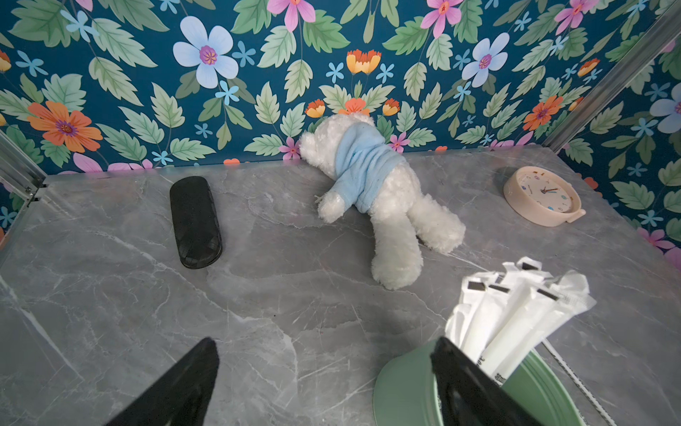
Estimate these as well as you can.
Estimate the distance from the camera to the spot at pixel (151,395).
roughly 0.066 meters

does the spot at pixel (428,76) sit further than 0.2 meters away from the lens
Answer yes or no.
yes

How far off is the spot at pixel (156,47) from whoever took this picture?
roughly 0.337 meters

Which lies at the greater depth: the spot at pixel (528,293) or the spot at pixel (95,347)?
the spot at pixel (95,347)

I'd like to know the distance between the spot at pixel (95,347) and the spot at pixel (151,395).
roughly 0.339 meters

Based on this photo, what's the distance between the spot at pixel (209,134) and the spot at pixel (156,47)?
roughly 0.135 meters

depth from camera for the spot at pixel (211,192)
roughly 0.435 meters

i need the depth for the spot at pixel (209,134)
roughly 0.441 meters

